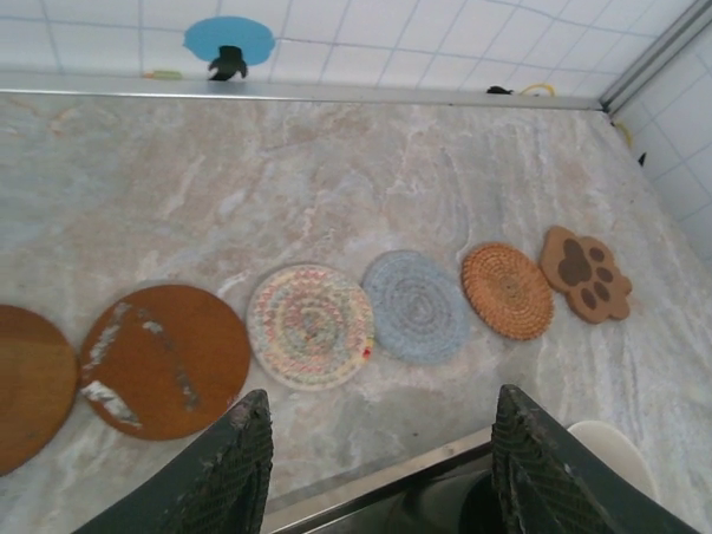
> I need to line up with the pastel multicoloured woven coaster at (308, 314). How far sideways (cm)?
5.8 to the left
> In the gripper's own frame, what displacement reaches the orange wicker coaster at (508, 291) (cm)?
13.1 to the right, 17.8 down, 33.0 forward
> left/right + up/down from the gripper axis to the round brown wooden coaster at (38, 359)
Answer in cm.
21.7 to the left, 12.1 down
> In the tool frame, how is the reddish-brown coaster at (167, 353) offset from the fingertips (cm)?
14.8 to the left, 13.6 down, 18.1 forward
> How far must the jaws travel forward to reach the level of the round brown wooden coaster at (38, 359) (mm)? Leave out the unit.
156
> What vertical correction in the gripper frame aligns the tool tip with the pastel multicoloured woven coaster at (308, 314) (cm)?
14.5 down
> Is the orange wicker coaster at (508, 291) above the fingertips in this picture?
yes
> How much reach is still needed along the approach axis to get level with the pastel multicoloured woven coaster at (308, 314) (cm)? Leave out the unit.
24.2
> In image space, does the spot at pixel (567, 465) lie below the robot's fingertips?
yes
